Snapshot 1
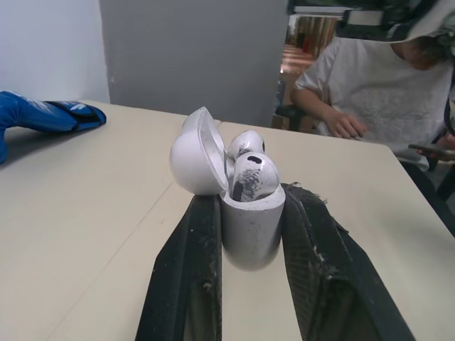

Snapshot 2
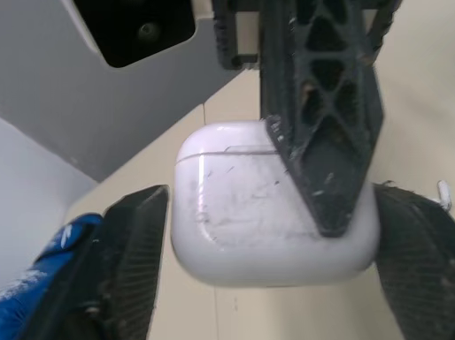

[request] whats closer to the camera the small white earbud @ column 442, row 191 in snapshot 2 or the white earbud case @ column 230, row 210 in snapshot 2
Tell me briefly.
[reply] The white earbud case, by the look of it.
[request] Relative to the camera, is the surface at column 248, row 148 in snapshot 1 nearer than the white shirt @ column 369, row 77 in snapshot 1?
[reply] Yes
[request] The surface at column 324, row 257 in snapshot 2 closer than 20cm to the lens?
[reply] Yes
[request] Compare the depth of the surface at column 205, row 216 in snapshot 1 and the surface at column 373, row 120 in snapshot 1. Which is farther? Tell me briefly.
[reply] Probably the surface at column 373, row 120 in snapshot 1.
